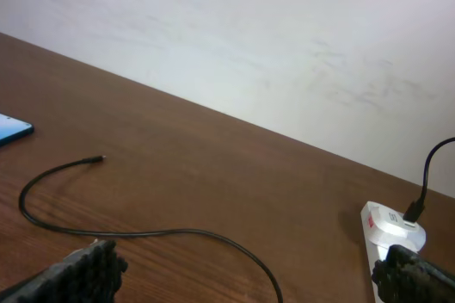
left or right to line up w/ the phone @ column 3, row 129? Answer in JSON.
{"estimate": "left"}

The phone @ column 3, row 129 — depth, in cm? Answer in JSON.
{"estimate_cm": 36.4}

